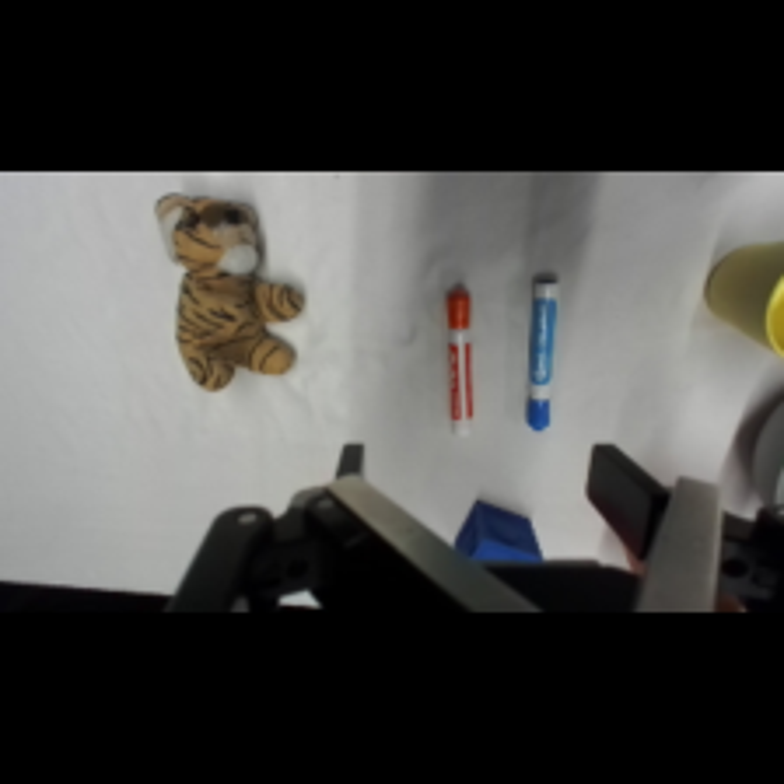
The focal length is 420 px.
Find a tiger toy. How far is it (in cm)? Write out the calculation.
Location: (225, 288)
Edge pixels: (220, 200), (248, 369)
Apparent size = √((248 - 220)² + (369 - 200)²) = 171 px
True size ≈ 13.3 cm
Distance = focal length × true size / apparent size = 420 × 13.3 / 171 = 32.7 cm
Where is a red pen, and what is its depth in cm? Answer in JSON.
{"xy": [460, 355], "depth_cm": 35.0}
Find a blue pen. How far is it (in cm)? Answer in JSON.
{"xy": [540, 351], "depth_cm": 34.4}
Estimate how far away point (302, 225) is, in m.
0.336
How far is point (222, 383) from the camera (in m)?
0.311
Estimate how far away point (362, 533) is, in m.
0.095
